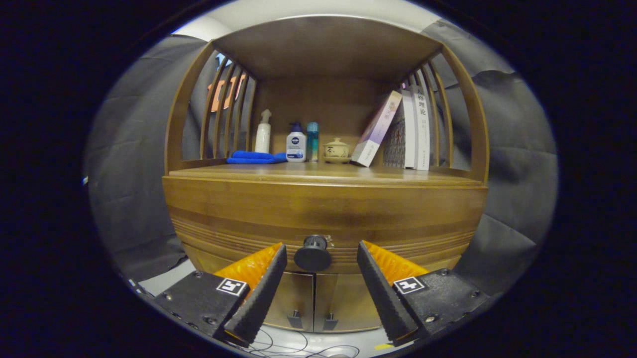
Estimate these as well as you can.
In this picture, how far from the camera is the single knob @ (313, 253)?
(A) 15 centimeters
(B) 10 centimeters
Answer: (A) 15 centimeters
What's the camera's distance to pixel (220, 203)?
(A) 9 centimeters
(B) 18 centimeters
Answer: (B) 18 centimeters
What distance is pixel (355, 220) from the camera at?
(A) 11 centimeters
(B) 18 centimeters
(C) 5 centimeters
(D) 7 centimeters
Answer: (B) 18 centimeters
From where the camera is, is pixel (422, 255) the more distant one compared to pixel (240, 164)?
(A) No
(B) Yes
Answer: (A) No
